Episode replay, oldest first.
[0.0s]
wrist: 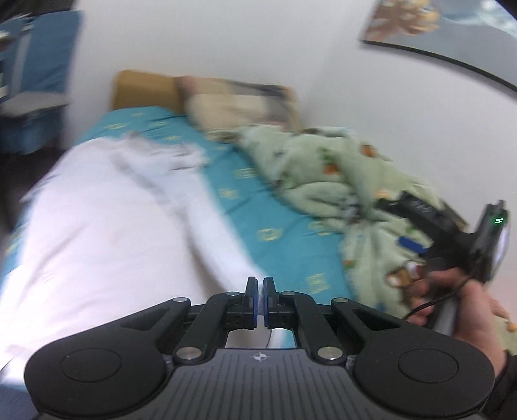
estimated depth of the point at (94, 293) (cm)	26.0
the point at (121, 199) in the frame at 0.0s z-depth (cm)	41.6
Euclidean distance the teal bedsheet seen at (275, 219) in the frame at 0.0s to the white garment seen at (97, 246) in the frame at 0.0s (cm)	40.8
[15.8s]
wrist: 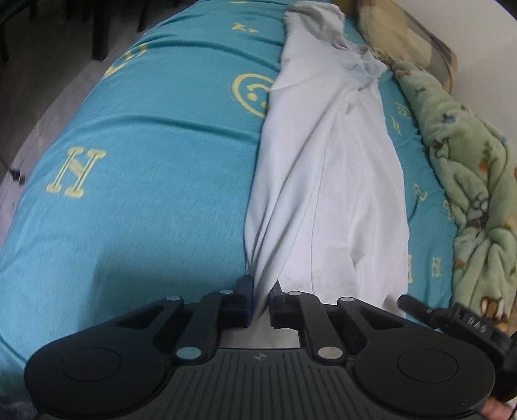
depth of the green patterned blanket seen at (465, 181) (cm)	46.5
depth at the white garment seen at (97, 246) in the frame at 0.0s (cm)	31.5
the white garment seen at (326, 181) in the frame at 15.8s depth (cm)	22.7
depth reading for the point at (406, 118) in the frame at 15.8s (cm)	57.8
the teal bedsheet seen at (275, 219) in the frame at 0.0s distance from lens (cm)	59.8
